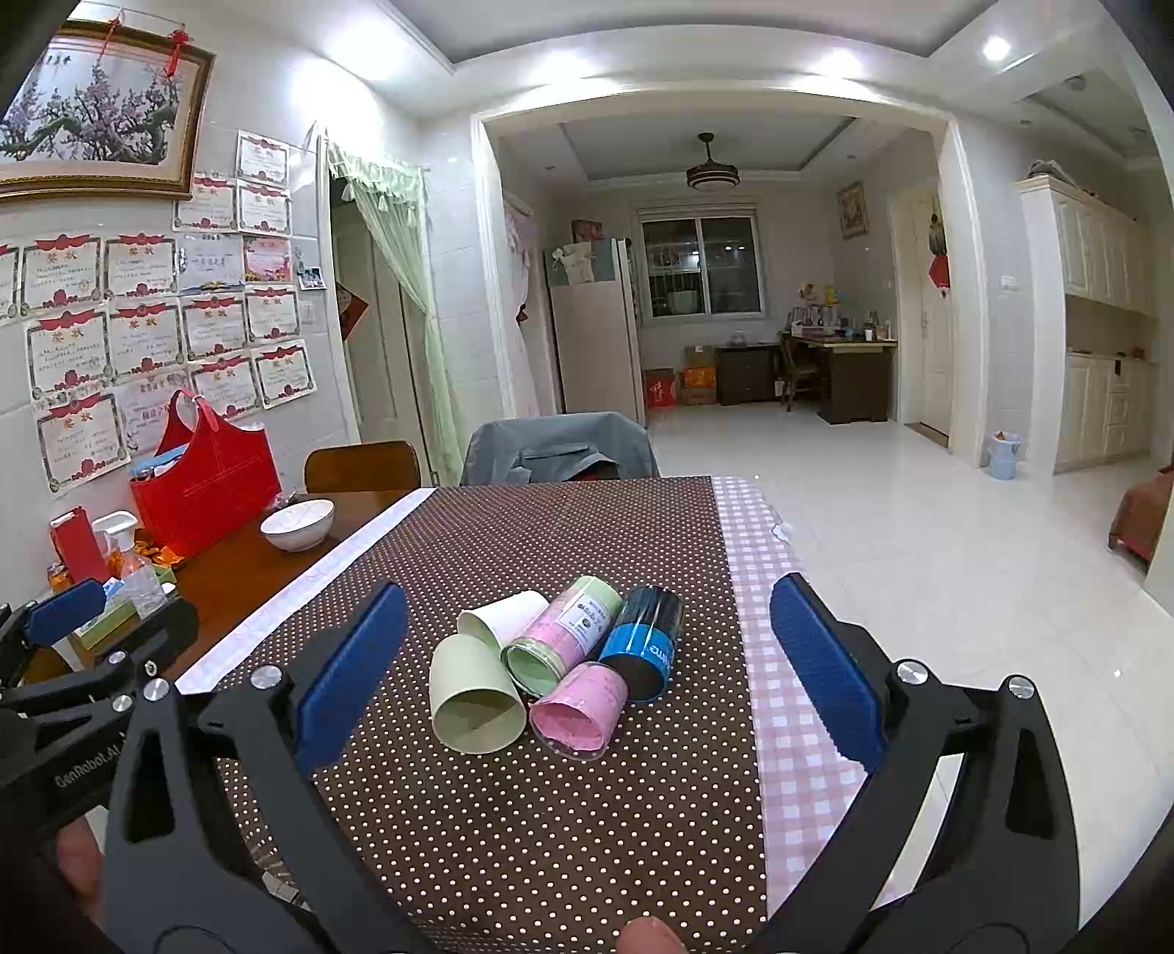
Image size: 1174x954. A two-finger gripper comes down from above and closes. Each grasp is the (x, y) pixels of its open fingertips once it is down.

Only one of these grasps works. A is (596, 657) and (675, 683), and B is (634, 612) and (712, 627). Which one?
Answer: A

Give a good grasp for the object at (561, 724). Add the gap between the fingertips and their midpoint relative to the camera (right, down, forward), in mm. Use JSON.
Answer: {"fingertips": [[595, 657], [677, 681]], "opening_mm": 84, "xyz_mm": [41, 194, 372]}

